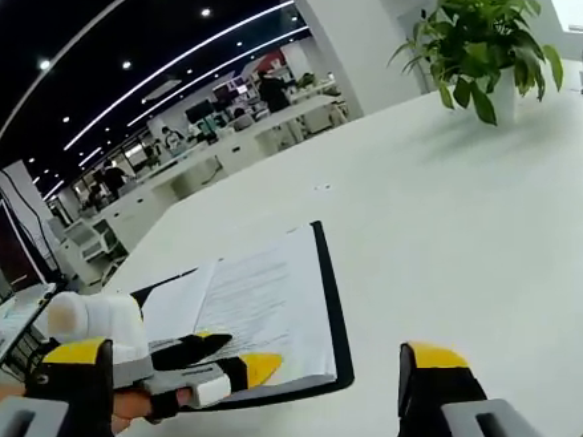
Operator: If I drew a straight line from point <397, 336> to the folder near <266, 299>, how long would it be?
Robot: 17.5 cm
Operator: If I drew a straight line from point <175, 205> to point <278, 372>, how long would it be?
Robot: 112.5 cm
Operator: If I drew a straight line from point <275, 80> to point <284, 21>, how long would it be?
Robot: 265.5 cm
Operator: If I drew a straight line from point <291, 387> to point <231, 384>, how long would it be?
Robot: 5.9 cm
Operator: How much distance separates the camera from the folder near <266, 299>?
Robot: 34.9 cm
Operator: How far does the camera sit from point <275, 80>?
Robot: 424.5 cm
